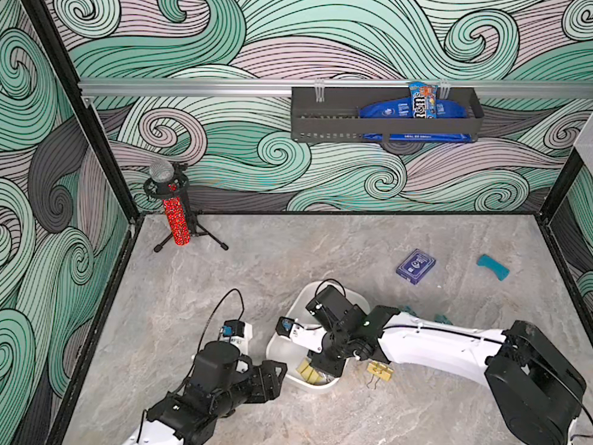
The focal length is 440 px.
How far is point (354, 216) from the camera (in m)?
1.25
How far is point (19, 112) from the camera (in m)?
0.82
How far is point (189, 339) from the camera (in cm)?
98.8
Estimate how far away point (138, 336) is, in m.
0.99
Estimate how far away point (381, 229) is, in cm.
120.4
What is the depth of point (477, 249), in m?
1.16
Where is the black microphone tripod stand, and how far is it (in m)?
(176, 188), 0.955 m
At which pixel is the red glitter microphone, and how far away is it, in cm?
(178, 226), 104.7 cm
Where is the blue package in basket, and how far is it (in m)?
(424, 102), 0.918 m
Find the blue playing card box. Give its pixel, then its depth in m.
(414, 267), 1.090 m
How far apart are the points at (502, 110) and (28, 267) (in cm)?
107.3
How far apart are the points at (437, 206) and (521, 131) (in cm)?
29.4
